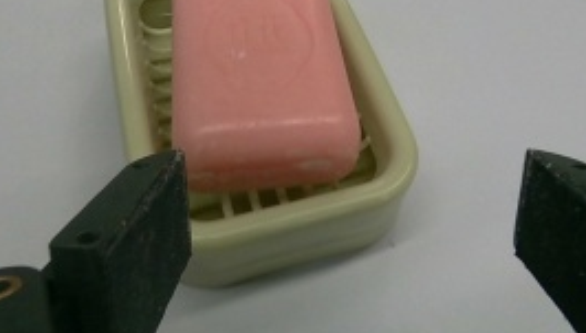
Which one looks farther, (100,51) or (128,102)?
(100,51)

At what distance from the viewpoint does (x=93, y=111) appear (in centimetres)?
18.2

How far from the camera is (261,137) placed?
0.136m

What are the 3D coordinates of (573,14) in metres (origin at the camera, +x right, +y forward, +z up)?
(0.138, 0.228, 0.074)

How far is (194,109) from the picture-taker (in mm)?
138

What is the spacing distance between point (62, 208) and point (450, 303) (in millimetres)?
131

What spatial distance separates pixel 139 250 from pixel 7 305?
0.062 feet

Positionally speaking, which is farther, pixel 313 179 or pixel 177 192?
pixel 313 179

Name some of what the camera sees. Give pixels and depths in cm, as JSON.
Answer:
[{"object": "pale green soap dish", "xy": [386, 124], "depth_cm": 15.2}]

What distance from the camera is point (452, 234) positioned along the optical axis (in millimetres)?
165

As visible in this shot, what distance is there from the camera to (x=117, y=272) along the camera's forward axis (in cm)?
6.8

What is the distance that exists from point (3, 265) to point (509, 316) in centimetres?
16.1

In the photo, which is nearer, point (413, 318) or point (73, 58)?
point (413, 318)

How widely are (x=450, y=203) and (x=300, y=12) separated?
86mm

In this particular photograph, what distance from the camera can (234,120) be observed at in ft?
0.448

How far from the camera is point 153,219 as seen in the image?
0.263ft

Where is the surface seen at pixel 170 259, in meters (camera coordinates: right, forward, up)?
(-0.022, 0.087, -0.017)

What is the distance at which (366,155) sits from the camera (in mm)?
158
